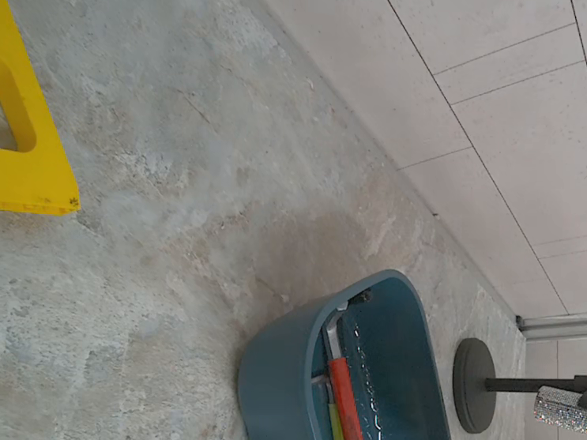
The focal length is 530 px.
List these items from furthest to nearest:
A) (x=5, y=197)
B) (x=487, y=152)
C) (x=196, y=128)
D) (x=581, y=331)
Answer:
(x=581, y=331) > (x=487, y=152) > (x=196, y=128) > (x=5, y=197)

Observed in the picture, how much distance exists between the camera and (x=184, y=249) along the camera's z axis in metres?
0.321

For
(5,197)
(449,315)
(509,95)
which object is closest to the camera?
(5,197)

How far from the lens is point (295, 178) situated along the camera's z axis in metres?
0.409

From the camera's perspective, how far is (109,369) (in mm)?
273

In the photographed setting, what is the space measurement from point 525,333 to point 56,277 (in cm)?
76.5

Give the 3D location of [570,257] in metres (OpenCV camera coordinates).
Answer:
(0.369, 0.042, 0.654)

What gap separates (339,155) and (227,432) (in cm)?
23.5

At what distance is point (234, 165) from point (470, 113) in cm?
23.9

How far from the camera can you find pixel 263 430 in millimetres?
308

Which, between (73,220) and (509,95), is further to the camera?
(509,95)

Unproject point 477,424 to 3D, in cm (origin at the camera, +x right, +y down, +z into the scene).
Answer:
(21.5, 22.5, 57.2)

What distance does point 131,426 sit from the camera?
274 mm

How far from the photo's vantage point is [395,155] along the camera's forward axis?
0.557m

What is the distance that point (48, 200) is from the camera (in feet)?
0.831

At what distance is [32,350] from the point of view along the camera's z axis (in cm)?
25.0

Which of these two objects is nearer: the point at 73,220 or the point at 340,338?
the point at 73,220

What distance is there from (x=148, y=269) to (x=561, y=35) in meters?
0.328

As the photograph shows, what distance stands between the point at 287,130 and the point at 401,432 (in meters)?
0.241

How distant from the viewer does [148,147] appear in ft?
1.042

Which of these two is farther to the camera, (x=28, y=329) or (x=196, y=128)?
(x=196, y=128)

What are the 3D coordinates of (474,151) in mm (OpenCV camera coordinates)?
(182, -64, 527)

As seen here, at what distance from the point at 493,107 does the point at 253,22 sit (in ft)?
0.695
